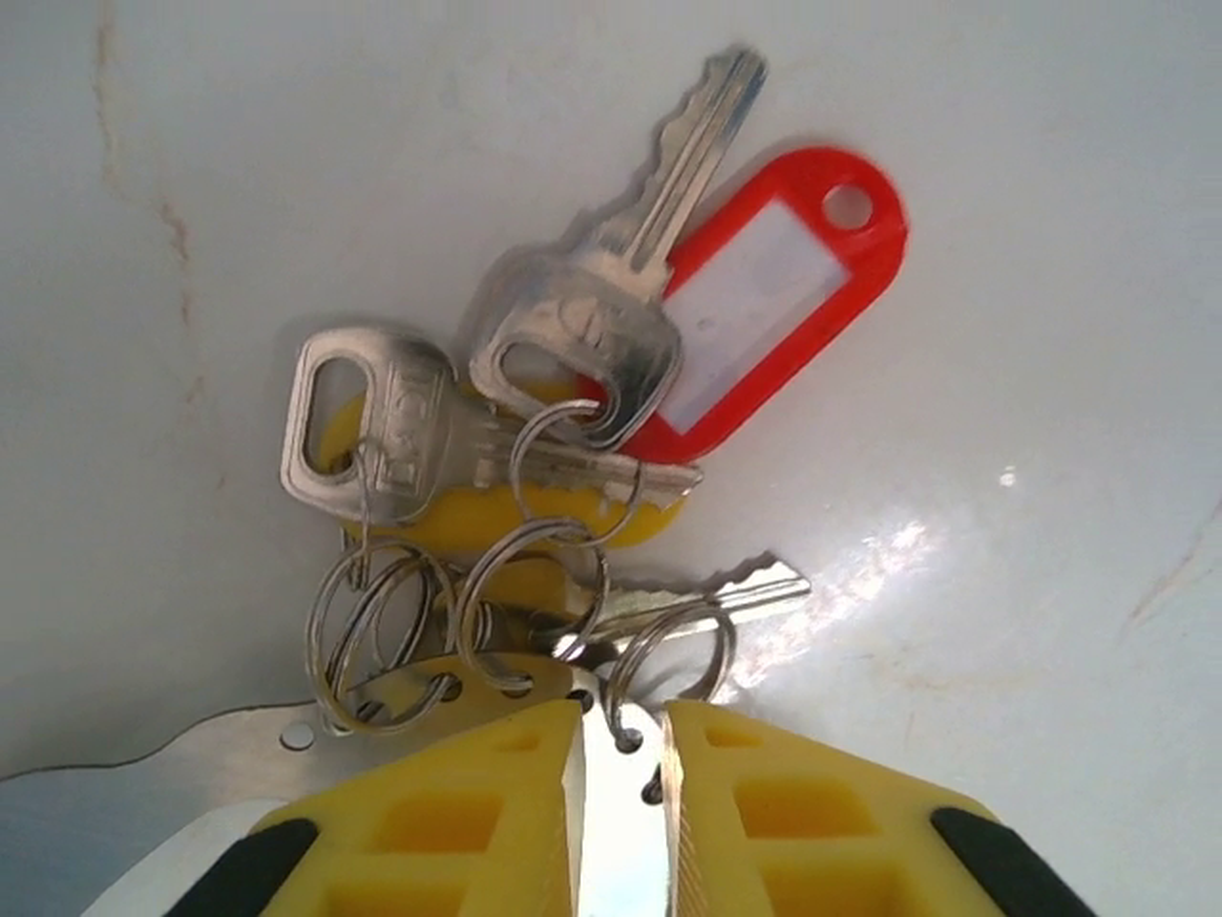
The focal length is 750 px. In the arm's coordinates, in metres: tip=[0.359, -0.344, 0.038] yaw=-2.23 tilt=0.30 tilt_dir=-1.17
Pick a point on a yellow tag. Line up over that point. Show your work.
Yellow tag: at (514, 512)
Going straight down, the gripper lands at: (608, 680)
Offset right in the image ≈ -0.012 m
Offset up in the image ≈ 0.026 m
Image right, in the arm's axes = (cos(yaw), sin(yaw)) = (cos(-2.23), sin(-2.23)) = (-0.612, -0.790)
Image up, in the arm's axes = (-sin(yaw), cos(yaw)) = (0.790, -0.612)
Move = offset right × image right + offset up × image up = -0.012 × (-0.612, -0.790) + 0.026 × (0.790, -0.612) = (0.028, -0.006) m
Target = tip + move = (0.359, -0.344) + (0.028, -0.006) = (0.387, -0.350) m
Distance to move = √(0.028² + (-0.006)²) = 0.029 m
Lined up before moving (within 0.02 m)? 0.029 ≥ 0.02, so no
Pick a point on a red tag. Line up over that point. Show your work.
Red tag: at (764, 308)
Going straight down, the gripper lands at: (608, 680)
Offset right in the image ≈ 0.022 m
Offset up in the image ≈ 0.052 m
Image right, in the arm's axes = (cos(yaw), sin(yaw)) = (cos(-2.23), sin(-2.23)) = (-0.612, -0.790)
Image up, in the arm's axes = (-sin(yaw), cos(yaw)) = (0.790, -0.612)
Move = offset right × image right + offset up × image up = 0.022 × (-0.612, -0.790) + 0.052 × (0.790, -0.612) = (0.028, -0.049) m
Target = tip + move = (0.359, -0.344) + (0.028, -0.049) = (0.387, -0.393) m
Distance to move = √(0.028² + (-0.049)²) = 0.056 m
Lined up before moving (within 0.02 m)? 0.056 ≥ 0.02, so no
